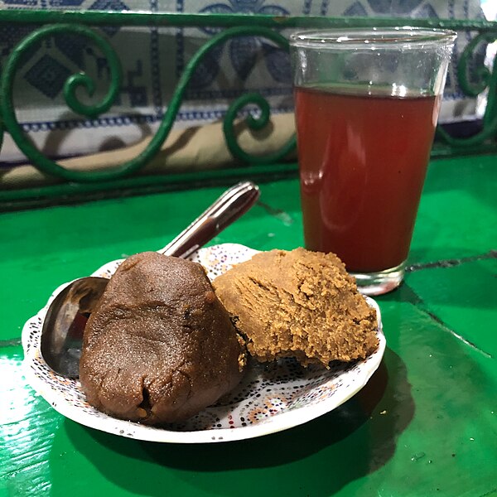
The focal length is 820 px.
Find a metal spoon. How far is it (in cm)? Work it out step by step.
Location: (93, 287)
Endpoints: (40, 349), (255, 185)
Size in the image = sqrt((255 - 40)**2 + (349 - 185)**2) = 270 px
Real size ~ 10.6 cm
Depth = focal length * real size / size in the image = 820 * 10.6 / 270 = 32.2 cm
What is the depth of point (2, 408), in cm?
29.8
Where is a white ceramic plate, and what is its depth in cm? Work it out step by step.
Location: (238, 407)
Endpoints: (27, 378), (363, 385)
Size in the image = sqrt((363 - 27)**2 + (385 - 378)**2) = 336 px
Real size ~ 11.9 cm
Depth = focal length * real size / size in the image = 820 * 11.9 / 336 = 29.0 cm
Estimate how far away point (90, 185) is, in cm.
49.9
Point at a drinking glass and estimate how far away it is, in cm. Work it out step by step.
Location: (367, 141)
Endpoints: (359, 287), (372, 29)
Size in the image = sqrt((372 - 359)**2 + (287 - 29)**2) = 258 px
Real size ~ 11.1 cm
Depth = focal length * real size / size in the image = 820 * 11.1 / 258 = 35.3 cm
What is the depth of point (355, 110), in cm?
34.0
